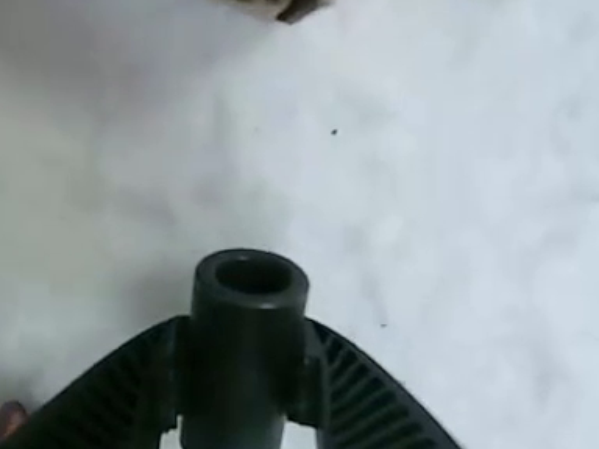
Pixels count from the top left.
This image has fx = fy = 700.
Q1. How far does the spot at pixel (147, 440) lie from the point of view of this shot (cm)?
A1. approx. 10.2 cm

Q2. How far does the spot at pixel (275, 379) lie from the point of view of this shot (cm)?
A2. approx. 11.4 cm

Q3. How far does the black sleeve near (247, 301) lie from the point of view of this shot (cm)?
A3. approx. 10.7 cm

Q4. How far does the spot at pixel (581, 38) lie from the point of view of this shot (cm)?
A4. approx. 13.2 cm

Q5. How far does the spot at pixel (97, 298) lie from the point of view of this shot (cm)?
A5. approx. 13.3 cm

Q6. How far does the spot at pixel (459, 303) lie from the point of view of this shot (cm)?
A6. approx. 13.9 cm

